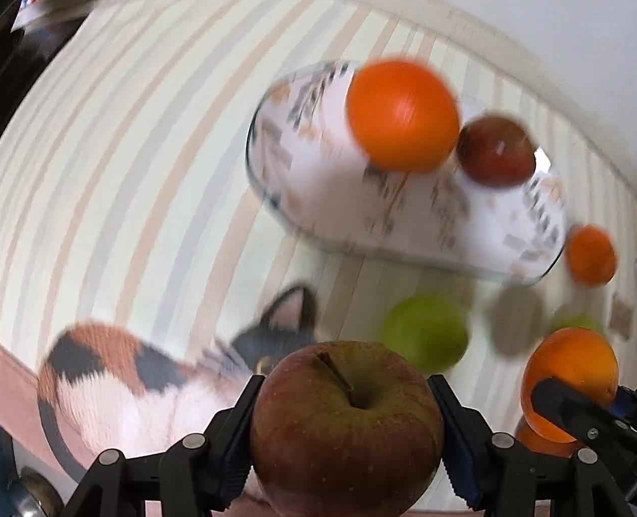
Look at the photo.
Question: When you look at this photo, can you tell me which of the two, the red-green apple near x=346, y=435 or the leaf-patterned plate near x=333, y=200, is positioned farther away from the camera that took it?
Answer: That's the leaf-patterned plate.

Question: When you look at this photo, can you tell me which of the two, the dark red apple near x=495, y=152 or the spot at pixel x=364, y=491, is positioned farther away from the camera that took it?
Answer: That's the dark red apple near x=495, y=152.

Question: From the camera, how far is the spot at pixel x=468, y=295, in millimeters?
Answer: Estimated at 226 mm.

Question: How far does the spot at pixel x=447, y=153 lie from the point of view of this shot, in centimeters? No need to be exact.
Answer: About 18 cm from the camera.

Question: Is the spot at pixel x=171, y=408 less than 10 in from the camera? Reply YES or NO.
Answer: YES

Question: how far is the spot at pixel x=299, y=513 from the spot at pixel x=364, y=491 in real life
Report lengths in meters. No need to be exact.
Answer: Roughly 0.02 m in a straight line.

